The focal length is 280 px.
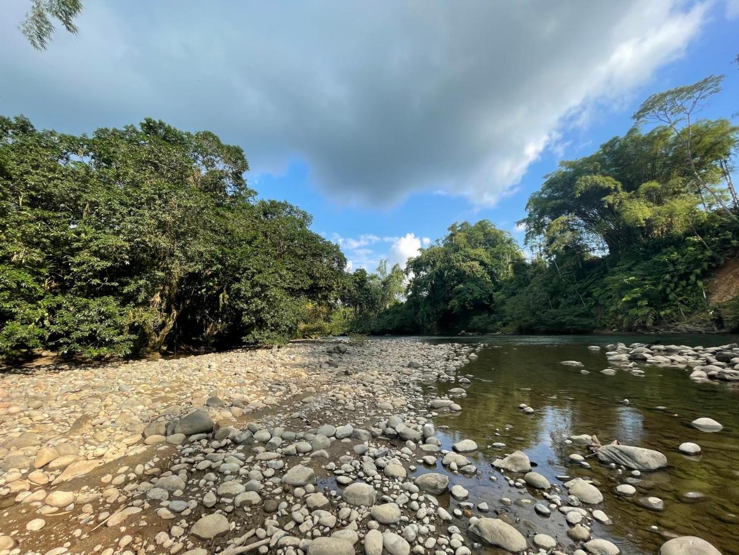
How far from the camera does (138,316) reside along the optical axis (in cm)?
932

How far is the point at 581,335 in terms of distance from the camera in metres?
22.1

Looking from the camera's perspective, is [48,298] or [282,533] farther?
[48,298]

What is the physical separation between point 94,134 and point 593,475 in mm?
24845

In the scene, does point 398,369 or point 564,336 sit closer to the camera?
point 398,369

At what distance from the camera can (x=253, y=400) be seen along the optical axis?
625cm

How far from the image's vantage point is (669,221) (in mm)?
21188

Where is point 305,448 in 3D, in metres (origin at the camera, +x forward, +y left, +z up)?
(3.97, 0.92, -2.44)

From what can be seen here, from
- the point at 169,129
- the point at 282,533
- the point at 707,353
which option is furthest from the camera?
the point at 169,129

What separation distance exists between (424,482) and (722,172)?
34.1 meters

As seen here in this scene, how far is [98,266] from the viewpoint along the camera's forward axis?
8102 mm

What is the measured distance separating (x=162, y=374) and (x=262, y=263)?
6879mm

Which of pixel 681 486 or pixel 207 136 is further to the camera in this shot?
pixel 207 136

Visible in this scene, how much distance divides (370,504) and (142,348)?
39.5ft

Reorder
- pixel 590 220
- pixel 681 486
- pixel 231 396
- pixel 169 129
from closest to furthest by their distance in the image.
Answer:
pixel 681 486 → pixel 231 396 → pixel 169 129 → pixel 590 220

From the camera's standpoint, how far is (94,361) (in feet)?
29.9

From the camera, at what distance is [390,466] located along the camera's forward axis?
11.4 feet

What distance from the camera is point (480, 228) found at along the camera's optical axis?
47.0 m

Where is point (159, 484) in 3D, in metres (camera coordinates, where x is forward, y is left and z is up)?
(3.08, 2.33, -2.29)

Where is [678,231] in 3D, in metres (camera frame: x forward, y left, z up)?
(20.31, -22.62, 3.35)

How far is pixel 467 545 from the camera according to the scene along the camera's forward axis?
2.30 meters

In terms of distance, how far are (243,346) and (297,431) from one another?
13.0 metres

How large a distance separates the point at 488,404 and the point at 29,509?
264 inches
